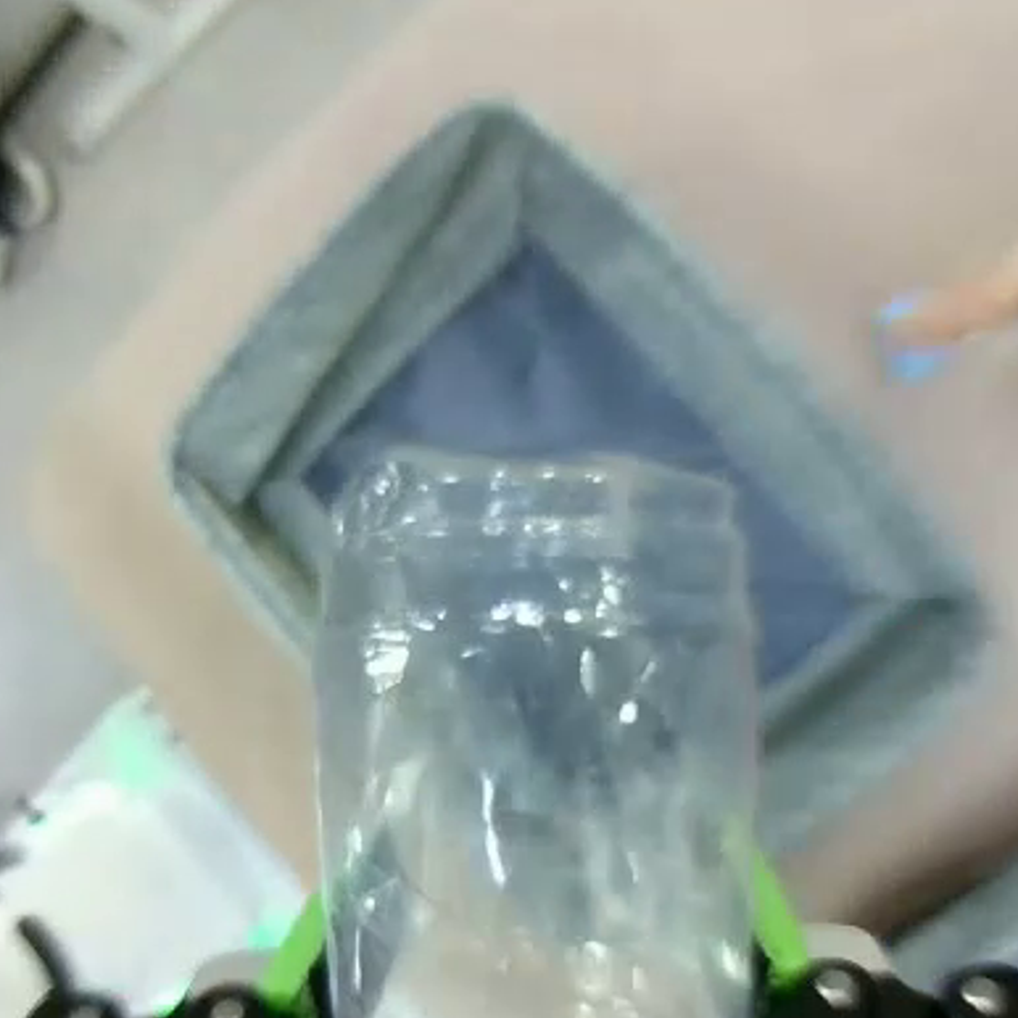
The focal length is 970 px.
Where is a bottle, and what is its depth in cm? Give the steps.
Location: (536, 665)
Edge pixels: (323, 826), (750, 826)
Apparent size = 750 - 323 = 427 px
True size ~ 5.1 cm
Distance = focal length * true size / apparent size = 970 * 5.1 / 427 = 11.6 cm
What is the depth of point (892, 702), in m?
0.339
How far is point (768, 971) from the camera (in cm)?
10.4
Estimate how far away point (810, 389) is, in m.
0.313
